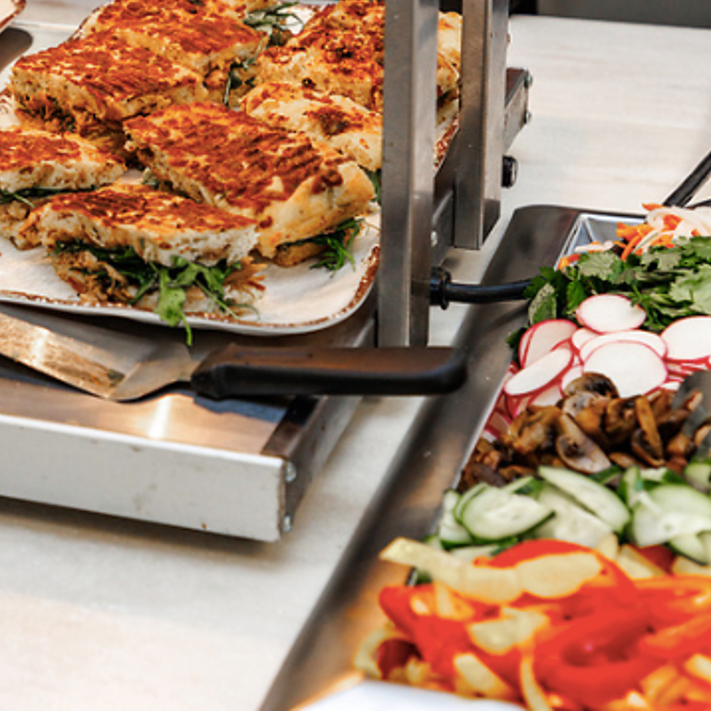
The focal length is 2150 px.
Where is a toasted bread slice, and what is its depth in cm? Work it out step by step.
Location: (253, 171)
Edge pixels: (126, 124), (362, 213)
Size in pixels = √((362 - 126)² + (213 - 124)²) = 252 px
Actual size ≈ 14.1 cm
Distance = focal length · actual size / size in pixels = 2150 · 14.1 / 252 = 120.3 cm
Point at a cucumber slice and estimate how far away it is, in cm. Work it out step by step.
Location: (588, 495)
Edge pixels: (541, 467), (628, 521)
Size in pixels = √((628 - 541)² + (521 - 467)²) = 102 px
Actual size ≈ 4.7 cm
Distance = focal length · actual size / size in pixels = 2150 · 4.7 / 102 = 99.1 cm
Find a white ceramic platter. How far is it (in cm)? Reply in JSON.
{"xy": [26, 275], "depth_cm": 119.9}
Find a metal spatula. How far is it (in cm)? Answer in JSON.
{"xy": [177, 366], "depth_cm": 110.0}
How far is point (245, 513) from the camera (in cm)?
104.2
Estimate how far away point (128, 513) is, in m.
1.07
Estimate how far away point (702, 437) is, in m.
1.02
